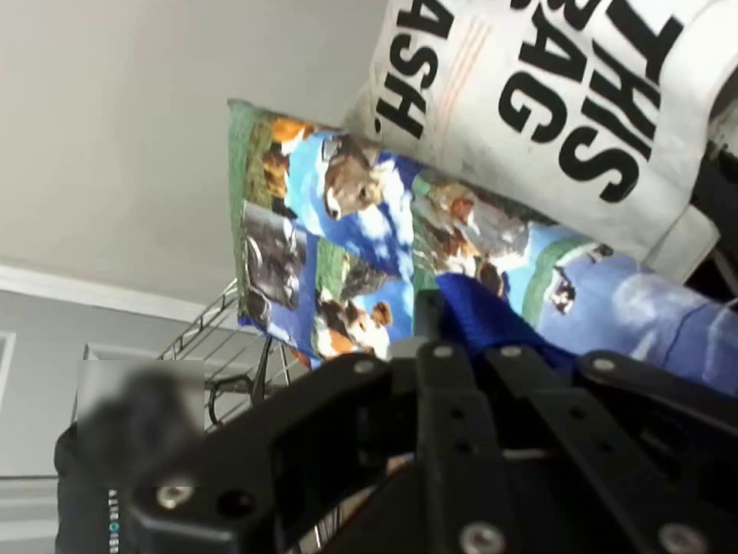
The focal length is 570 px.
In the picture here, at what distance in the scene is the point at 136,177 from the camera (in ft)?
2.576

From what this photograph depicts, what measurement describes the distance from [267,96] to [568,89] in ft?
1.667

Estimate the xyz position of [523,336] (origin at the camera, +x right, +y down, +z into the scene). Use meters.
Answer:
(0.038, 0.015, 0.141)

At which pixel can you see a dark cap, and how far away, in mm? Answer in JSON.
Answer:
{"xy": [152, 394], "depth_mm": 687}

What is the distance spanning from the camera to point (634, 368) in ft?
0.400

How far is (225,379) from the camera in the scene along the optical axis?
0.679 m

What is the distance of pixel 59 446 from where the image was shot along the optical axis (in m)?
0.666

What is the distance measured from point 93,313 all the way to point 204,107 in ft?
3.343

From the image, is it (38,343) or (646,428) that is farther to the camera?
(38,343)

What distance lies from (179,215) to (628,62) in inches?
27.80

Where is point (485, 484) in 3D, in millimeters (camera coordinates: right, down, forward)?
(16, 29, 79)

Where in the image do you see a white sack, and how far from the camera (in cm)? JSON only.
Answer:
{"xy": [482, 100], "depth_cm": 43.4}

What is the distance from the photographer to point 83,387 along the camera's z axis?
59.10 inches

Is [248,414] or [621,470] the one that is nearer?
[621,470]

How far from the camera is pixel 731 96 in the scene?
0.954 feet

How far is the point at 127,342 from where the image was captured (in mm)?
1617

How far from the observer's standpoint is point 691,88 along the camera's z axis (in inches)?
10.72

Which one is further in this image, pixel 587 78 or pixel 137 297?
pixel 137 297

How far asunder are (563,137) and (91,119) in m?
0.585
